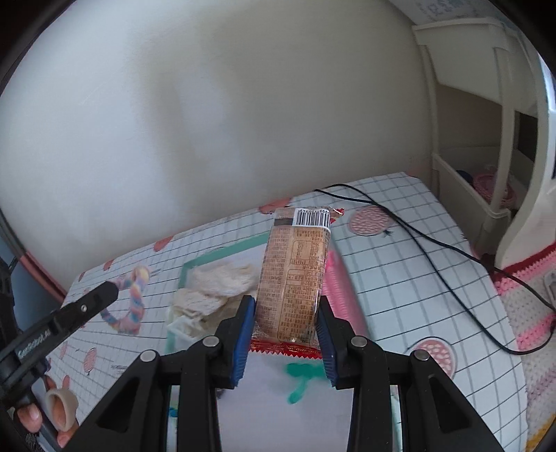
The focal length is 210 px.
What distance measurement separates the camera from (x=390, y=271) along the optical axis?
22.6 centimetres

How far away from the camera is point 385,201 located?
12.03 inches

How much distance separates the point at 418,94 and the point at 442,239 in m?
0.290

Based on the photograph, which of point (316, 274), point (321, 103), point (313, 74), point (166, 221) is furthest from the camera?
point (166, 221)

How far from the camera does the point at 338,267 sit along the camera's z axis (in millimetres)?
229

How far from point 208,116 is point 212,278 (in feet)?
1.012

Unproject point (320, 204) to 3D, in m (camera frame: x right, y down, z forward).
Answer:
(0.067, -0.069, 0.353)

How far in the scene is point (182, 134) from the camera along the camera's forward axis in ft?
1.171

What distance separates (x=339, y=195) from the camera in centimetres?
35.0

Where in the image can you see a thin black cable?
(434,240)

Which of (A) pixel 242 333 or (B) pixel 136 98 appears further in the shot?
(B) pixel 136 98

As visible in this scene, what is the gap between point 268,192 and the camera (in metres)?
0.454

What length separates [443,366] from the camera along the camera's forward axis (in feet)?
0.430

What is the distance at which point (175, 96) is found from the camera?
299 mm

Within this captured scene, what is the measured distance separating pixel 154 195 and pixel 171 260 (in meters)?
0.189

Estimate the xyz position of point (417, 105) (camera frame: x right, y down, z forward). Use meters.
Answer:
(0.265, -0.270, 0.286)

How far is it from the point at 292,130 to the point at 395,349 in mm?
377

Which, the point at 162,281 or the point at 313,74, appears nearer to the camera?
the point at 313,74
